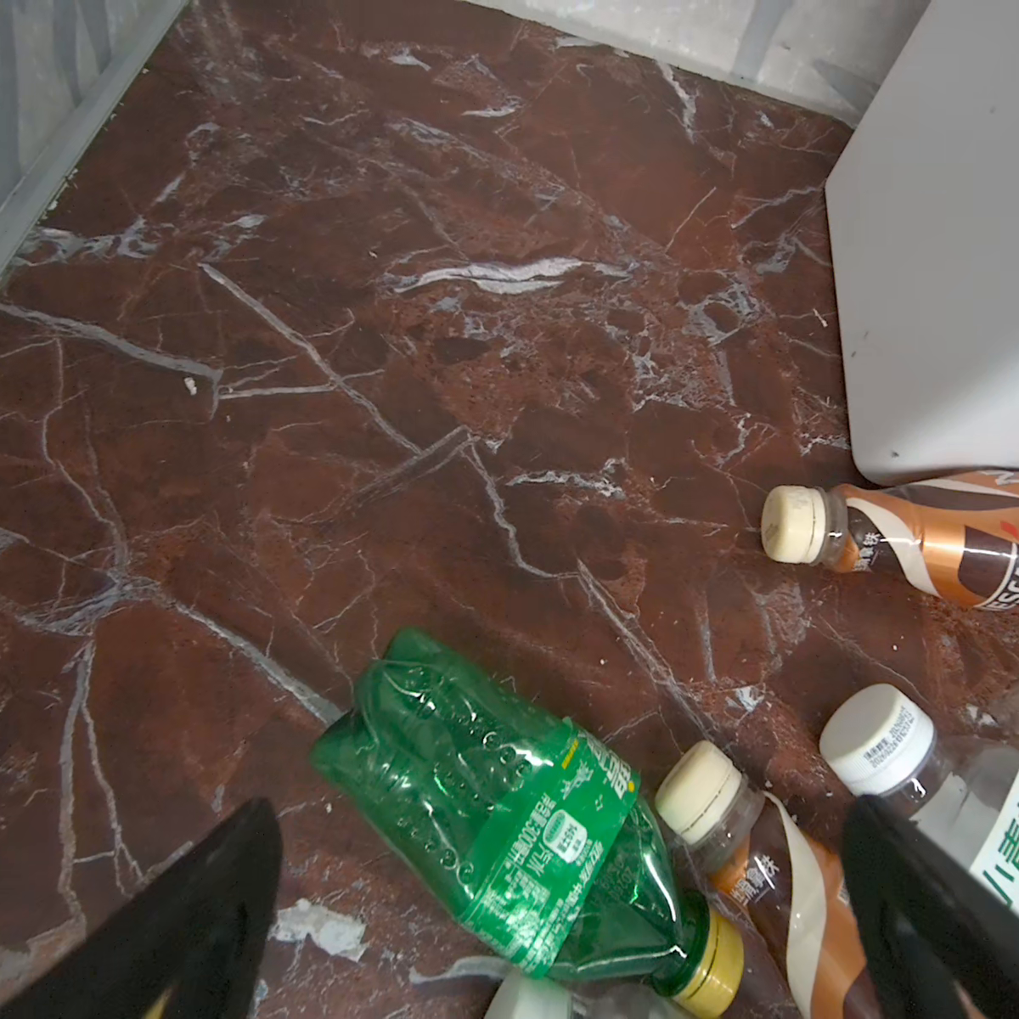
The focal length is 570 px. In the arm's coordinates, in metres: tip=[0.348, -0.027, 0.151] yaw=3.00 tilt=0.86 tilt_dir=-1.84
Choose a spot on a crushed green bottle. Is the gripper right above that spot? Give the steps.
Crushed green bottle: pixel (506, 804)
Spot straight below the gripper: (510, 797)
Offset right in the picture ≈ -0.001 m
Offset up in the picture ≈ -0.002 m
Picture right, in the arm's axes = (cos(yaw), sin(yaw)) = (cos(3.00), sin(3.00)) = (-0.990, 0.141)
Picture up, in the arm's axes = (-sin(yaw), cos(yaw)) = (-0.141, -0.990)
Move = offset right × picture right + offset up × picture up = -0.001 × (-0.990, 0.141) + (-0.002) × (-0.141, -0.990) = (0.001, 0.002) m
Goal = tip + move = (0.348, -0.027) + (0.001, 0.002) = (0.349, -0.025) m
Length of the move = √(0.001² + 0.002²) = 0.002 m
Lined up (within 0.02 m)? 0.002 < 0.02, so yes
